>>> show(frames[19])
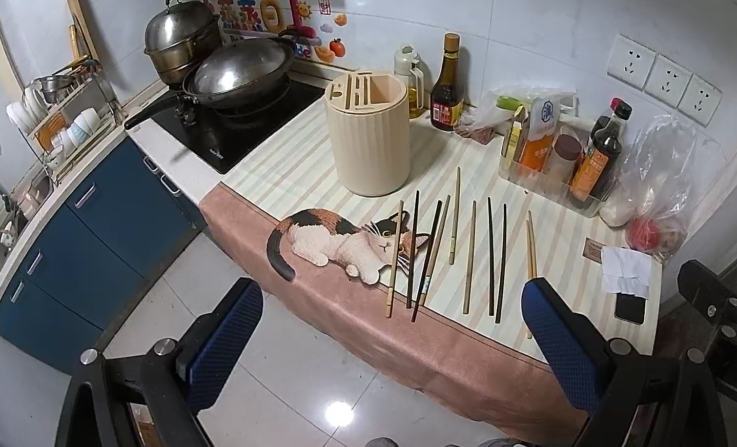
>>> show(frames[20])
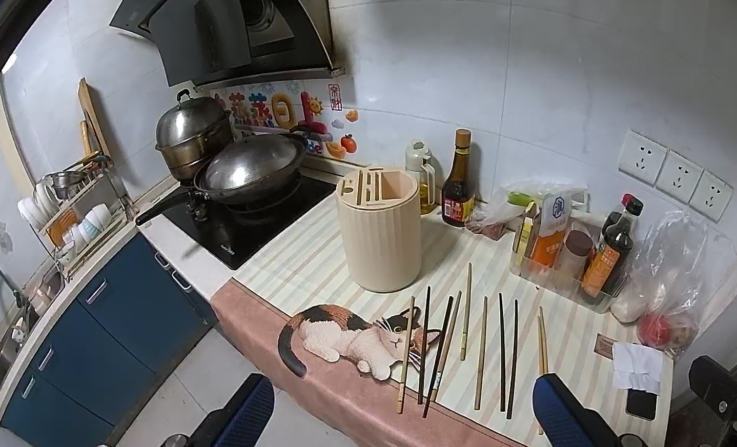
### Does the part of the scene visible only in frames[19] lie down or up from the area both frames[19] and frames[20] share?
Down.

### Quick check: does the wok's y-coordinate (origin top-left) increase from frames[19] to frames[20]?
Yes.

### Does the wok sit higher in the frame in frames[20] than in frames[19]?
No.

